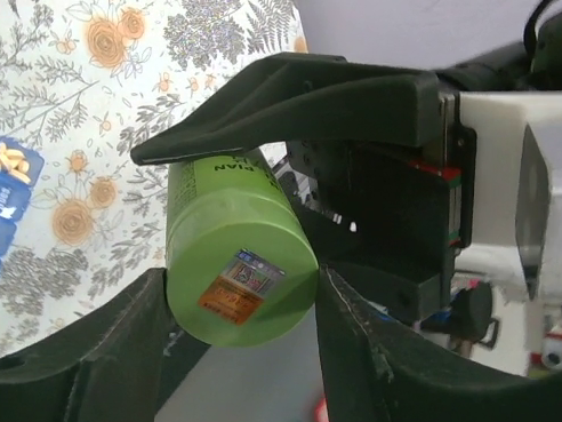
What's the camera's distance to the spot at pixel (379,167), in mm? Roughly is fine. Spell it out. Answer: One hundred eighty-four millimetres
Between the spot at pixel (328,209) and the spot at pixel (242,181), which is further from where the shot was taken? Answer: The spot at pixel (328,209)
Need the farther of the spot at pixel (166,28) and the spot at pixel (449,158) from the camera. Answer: The spot at pixel (166,28)
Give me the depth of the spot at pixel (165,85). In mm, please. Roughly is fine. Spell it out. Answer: Four hundred seventy-eight millimetres
